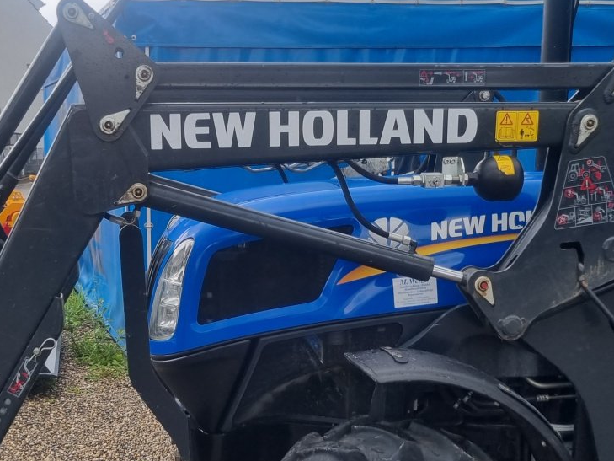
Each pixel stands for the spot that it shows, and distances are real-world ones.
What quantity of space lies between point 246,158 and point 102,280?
5529 mm

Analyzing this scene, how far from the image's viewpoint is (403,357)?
2609 millimetres

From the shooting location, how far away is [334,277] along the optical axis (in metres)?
2.80

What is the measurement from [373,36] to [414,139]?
460 centimetres

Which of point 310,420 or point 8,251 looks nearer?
point 8,251

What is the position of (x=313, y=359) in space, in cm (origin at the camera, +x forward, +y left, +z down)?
(286, -2, 39)

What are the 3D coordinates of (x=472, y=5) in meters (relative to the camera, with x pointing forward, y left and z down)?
(7.15, -1.19, -1.61)

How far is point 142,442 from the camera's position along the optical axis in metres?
5.05

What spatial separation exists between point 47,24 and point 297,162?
3531 centimetres

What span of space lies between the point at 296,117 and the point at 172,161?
1.15 ft

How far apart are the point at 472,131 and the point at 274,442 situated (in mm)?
1167

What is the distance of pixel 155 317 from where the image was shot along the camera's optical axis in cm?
291

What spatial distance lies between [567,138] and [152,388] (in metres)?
1.37

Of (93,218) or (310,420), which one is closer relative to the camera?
(93,218)

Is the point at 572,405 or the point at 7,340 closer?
the point at 7,340

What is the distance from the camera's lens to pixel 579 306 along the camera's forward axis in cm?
273

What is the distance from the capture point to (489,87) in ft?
8.79

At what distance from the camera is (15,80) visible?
35.1m

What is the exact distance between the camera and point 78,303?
857 centimetres

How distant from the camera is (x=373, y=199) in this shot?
2.89 meters

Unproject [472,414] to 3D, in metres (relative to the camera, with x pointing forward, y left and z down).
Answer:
(2.88, -0.50, 0.56)
